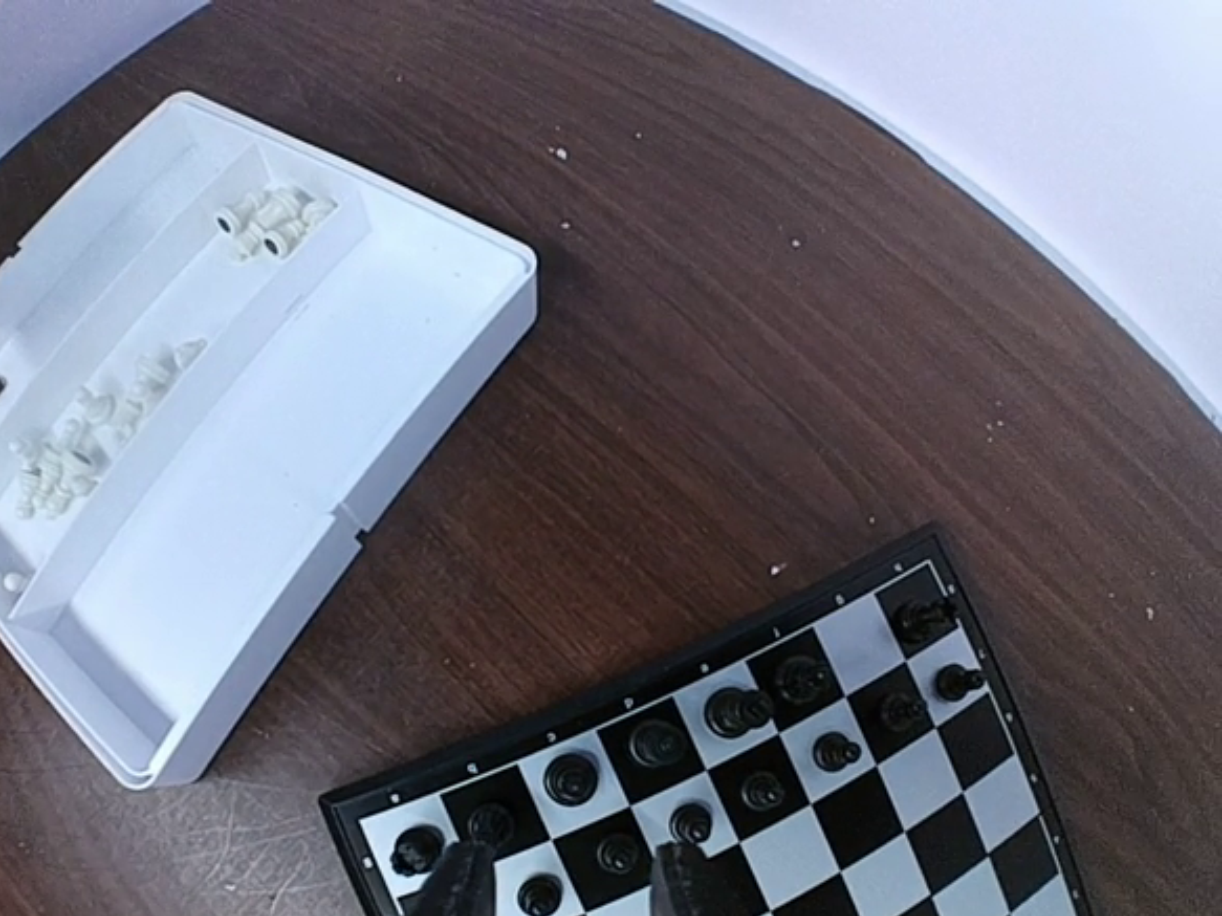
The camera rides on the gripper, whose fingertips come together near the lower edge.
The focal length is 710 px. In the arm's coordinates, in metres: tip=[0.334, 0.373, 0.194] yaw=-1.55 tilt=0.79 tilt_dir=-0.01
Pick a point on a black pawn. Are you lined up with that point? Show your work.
Black pawn: pixel (573, 776)
Where the gripper would land if lowered vertically: (563, 810)
Error right in the image ~ 0.004 m
Error up in the image ~ 0.013 m
Image right, in the arm's axes = (cos(yaw), sin(yaw)) = (cos(-1.55), sin(-1.55)) = (0.021, -1.000)
Image up, in the arm's axes = (-sin(yaw), cos(yaw)) = (1.000, 0.021)
Move = error right * image right + error up * image up = 0.004 * (0.021, -1.000) + 0.013 * (1.000, 0.021) = (0.013, -0.004) m
Target = tip + move = (0.334, 0.373) + (0.013, -0.004) = (0.347, 0.369) m
Length of the move = sqrt(0.013**2 + (-0.004)**2) = 0.014 m
Lined up (within 0.02 m)? 0.014 < 0.02, so yes
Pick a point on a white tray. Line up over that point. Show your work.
White tray: pixel (181, 577)
Where the gripper would land if lowered vertically: (563, 810)
Error right in the image ~ -0.167 m
Error up in the image ~ 0.090 m
Image right, in the arm's axes = (cos(yaw), sin(yaw)) = (cos(-1.55), sin(-1.55)) = (0.021, -1.000)
Image up, in the arm's axes = (-sin(yaw), cos(yaw)) = (1.000, 0.021)
Move = error right * image right + error up * image up = -0.167 * (0.021, -1.000) + 0.090 * (1.000, 0.021) = (0.086, 0.169) m
Target = tip + move = (0.334, 0.373) + (0.086, 0.169) = (0.420, 0.542) m
Length of the move = sqrt(0.086**2 + 0.169**2) = 0.190 m
Lined up already (within 0.02 m)? 0.190 >= 0.02, so no
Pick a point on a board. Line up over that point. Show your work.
Board: pixel (908, 879)
Where the gripper would land if lowered vertically: (563, 810)
Error right in the image ~ 0.137 m
Error up in the image ~ -0.042 m
Image right, in the arm's axes = (cos(yaw), sin(yaw)) = (cos(-1.55), sin(-1.55)) = (0.021, -1.000)
Image up, in the arm's axes = (-sin(yaw), cos(yaw)) = (1.000, 0.021)
Move = error right * image right + error up * image up = 0.137 * (0.021, -1.000) + (-0.042) * (1.000, 0.021) = (-0.039, -0.138) m
Target = tip + move = (0.334, 0.373) + (-0.039, -0.138) = (0.295, 0.235) m
Length of the move = sqrt((-0.039)**2 + (-0.138)**2) = 0.143 m
Lined up already (within 0.02 m)? 0.143 >= 0.02, so no
